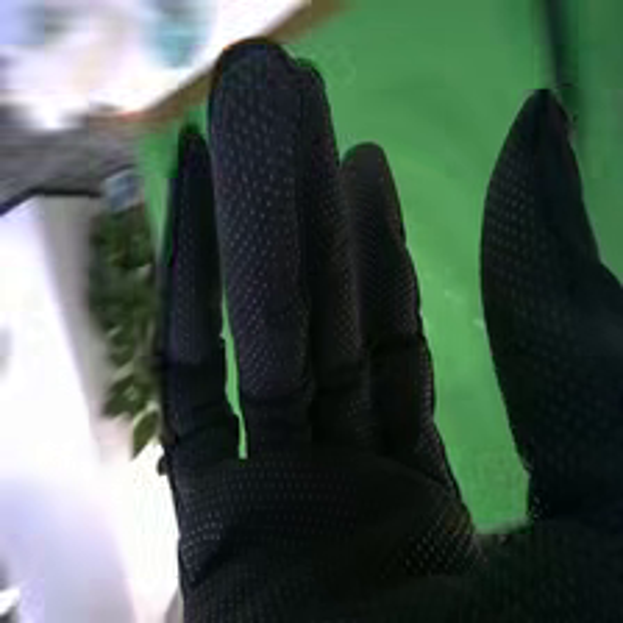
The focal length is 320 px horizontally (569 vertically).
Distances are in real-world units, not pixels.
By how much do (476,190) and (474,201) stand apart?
24mm

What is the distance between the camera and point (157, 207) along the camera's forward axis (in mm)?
1274

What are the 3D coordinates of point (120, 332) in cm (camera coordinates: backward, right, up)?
(-267.5, -166.0, -10.9)

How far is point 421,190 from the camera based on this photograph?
1182mm

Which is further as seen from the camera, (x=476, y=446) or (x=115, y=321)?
(x=115, y=321)

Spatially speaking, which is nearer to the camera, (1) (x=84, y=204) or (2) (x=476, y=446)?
(2) (x=476, y=446)

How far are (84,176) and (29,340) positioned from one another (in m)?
0.818

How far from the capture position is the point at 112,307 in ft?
8.728

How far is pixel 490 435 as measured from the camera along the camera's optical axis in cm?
125.9

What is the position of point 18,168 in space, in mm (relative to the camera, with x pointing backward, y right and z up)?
(-2053, -1952, 524)

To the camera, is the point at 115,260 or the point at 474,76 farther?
the point at 115,260

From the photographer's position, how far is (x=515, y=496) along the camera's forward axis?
1262mm

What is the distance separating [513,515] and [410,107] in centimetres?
100.9

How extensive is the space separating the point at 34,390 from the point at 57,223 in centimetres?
74.8

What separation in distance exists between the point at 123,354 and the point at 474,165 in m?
2.767

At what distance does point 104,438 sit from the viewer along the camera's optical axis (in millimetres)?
2516

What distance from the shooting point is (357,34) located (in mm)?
1151

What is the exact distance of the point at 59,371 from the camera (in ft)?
7.873

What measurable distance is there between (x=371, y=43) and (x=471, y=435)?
0.950 metres

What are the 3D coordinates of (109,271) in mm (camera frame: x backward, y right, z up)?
(-2647, -1738, 184)

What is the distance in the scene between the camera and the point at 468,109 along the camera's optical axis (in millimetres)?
1116
